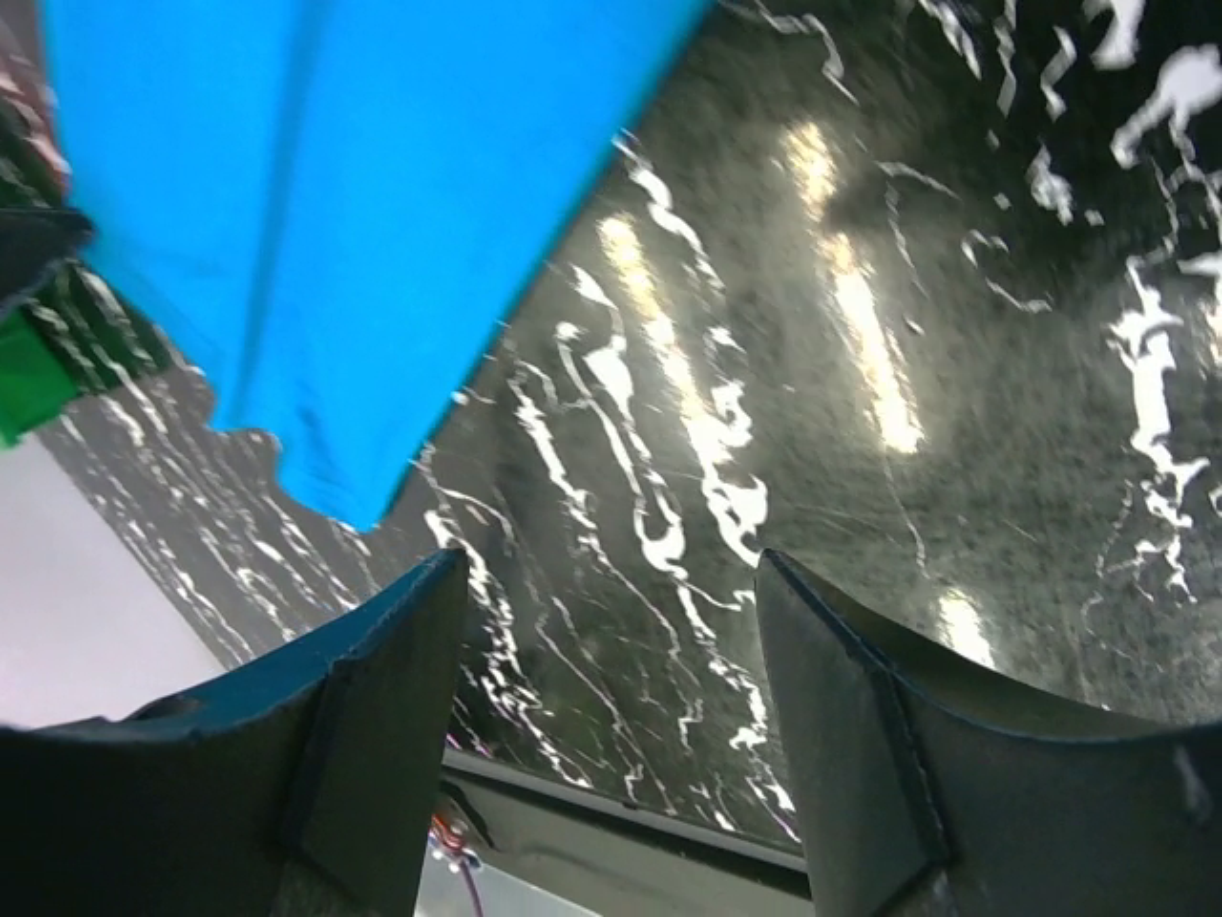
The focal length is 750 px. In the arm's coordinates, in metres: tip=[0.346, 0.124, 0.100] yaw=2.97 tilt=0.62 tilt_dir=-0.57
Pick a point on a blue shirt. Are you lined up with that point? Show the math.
Blue shirt: at (327, 191)
Where the gripper would land if lowered vertically: (789, 371)
Error right in the picture ~ -0.169 m
Error up in the picture ~ 0.027 m
Picture right, in the arm's axes = (cos(yaw), sin(yaw)) = (cos(2.97), sin(2.97)) = (-0.985, 0.171)
Picture up, in the arm's axes = (-sin(yaw), cos(yaw)) = (-0.171, -0.985)
Move = error right * picture right + error up * picture up = -0.169 * (-0.985, 0.171) + 0.027 * (-0.171, -0.985) = (0.162, -0.055) m
Target = tip + move = (0.346, 0.124) + (0.162, -0.055) = (0.508, 0.069) m
Length of the move = sqrt(0.162**2 + (-0.055)**2) = 0.171 m
Lined up (within 0.02 m)? 0.171 >= 0.02, so no
